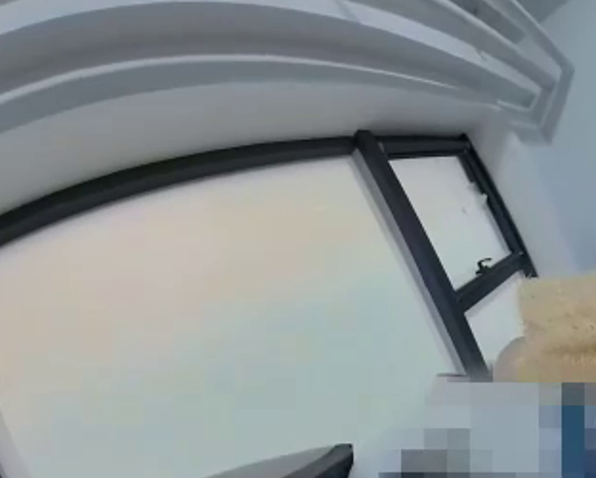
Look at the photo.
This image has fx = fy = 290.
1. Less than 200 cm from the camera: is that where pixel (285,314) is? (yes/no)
Yes.
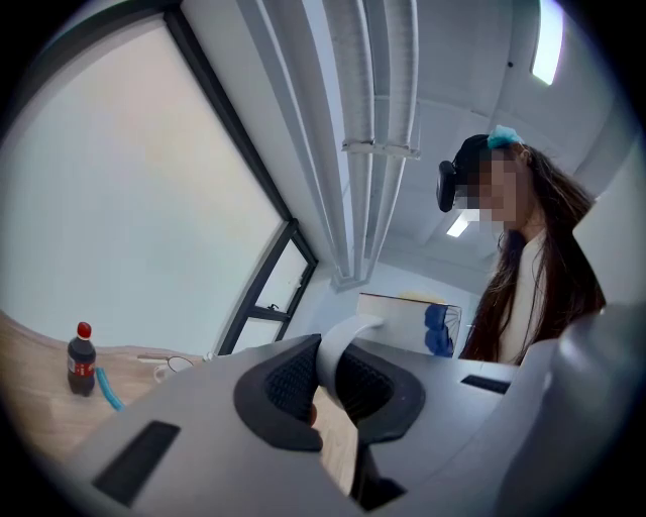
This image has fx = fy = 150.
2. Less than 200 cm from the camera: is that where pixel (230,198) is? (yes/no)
Yes.
